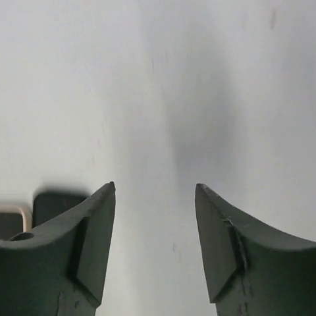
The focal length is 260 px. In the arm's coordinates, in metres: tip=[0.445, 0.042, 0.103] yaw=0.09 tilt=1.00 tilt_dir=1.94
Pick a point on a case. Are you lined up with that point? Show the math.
Case: at (5, 223)
Where the gripper would land if lowered straight down: (193, 183)
Gap right in the picture ≈ -0.228 m
Gap up in the picture ≈ -0.051 m
Picture right, in the arm's axes = (cos(yaw), sin(yaw)) = (cos(0.09), sin(0.09)) = (0.996, 0.090)
Picture up, in the arm's axes = (-sin(yaw), cos(yaw)) = (-0.090, 0.996)
Move = gap right × picture right + gap up × picture up = -0.228 × (0.996, 0.090) + (-0.051) × (-0.090, 0.996) = (-0.222, -0.071) m
New position = tip + move = (0.445, 0.042) + (-0.222, -0.071) = (0.223, -0.029) m
Distance to move = √((-0.222)² + (-0.071)²) = 0.233 m
Lined up (within 0.02 m)? 0.233 ≥ 0.02, so no
